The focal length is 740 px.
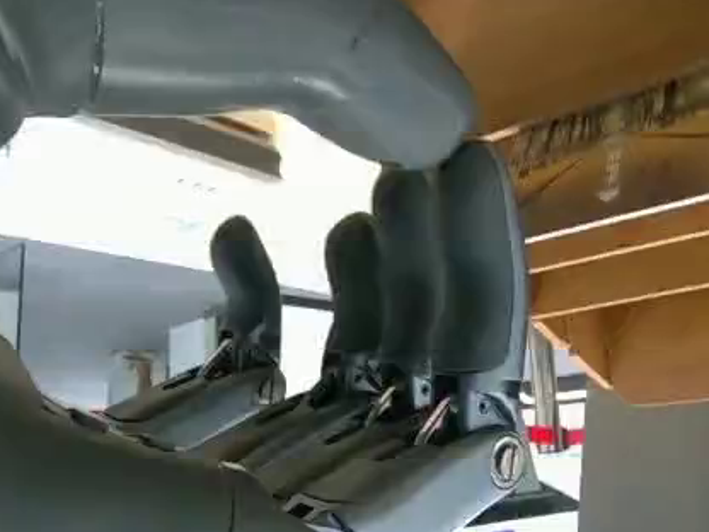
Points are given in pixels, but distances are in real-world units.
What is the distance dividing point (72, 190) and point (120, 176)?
0.034 metres

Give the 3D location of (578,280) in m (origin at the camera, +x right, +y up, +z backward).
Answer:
(0.072, -0.005, -0.230)

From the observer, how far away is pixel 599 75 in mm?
157

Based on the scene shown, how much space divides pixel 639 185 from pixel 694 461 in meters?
0.223

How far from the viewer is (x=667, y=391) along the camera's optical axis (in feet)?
0.819

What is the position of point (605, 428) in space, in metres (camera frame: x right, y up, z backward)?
(0.124, -0.080, -0.347)

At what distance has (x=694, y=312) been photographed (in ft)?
0.824

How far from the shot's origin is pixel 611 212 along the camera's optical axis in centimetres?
13.4

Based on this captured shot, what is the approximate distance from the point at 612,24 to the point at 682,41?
18mm

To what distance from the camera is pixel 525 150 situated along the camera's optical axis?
0.165 meters

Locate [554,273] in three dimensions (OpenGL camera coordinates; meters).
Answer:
(0.066, -0.002, -0.236)

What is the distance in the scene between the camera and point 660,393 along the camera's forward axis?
9.88 inches

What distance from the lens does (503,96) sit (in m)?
0.175

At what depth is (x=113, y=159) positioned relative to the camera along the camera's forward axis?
32.9cm

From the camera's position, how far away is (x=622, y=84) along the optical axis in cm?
15.3

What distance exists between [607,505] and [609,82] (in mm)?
242
